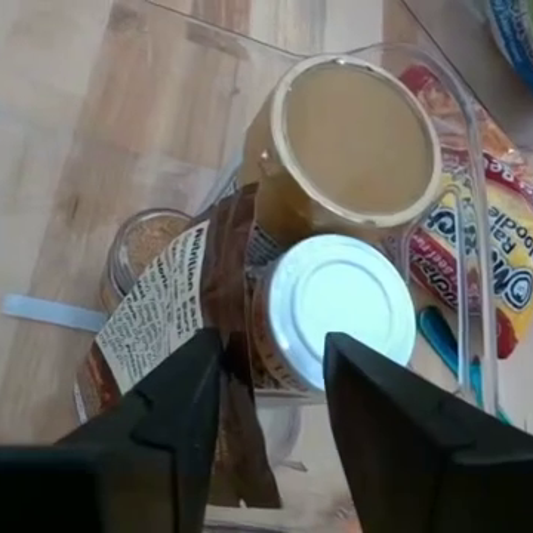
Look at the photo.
1. If the camera image is displayed rotated a half-turn, which side, right or left, would the tan lid located at (345, 136) be on relative to the brown packet located at (227, 282)?
Left.
2. If a crop box centered on the white lid located at (341, 308) were slid until it was centered on the brown packet located at (227, 282), would it slide left or right?
Left.
